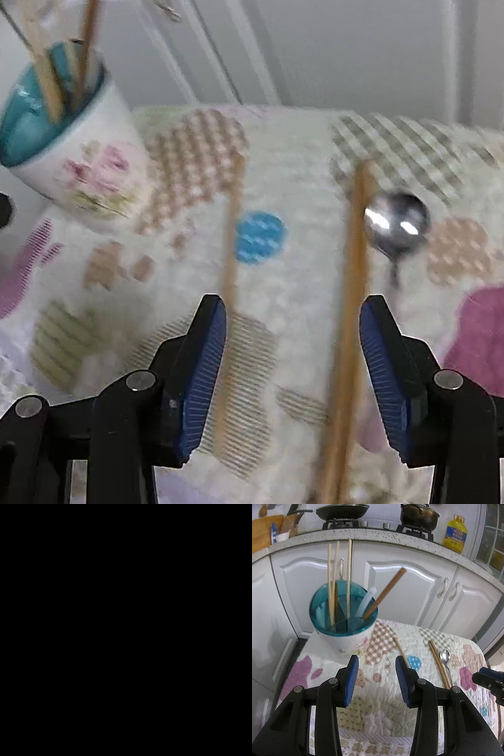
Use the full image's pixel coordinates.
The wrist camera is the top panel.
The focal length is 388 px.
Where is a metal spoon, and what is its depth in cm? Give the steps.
Location: (396, 225)
Edges: (373, 247), (430, 221)
Size in pixels = √((430 − 373)² + (247 − 221)²) = 63 px
Physical size ≈ 4.1 cm
Depth = focal length × physical size ÷ size in pixels = 388 × 4.1 ÷ 63 = 25.3 cm
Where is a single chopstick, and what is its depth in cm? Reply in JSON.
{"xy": [228, 266], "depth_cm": 26.8}
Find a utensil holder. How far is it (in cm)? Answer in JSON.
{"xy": [76, 153], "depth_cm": 24.8}
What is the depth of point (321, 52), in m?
0.51
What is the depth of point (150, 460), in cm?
6.2
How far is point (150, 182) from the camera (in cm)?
32.9
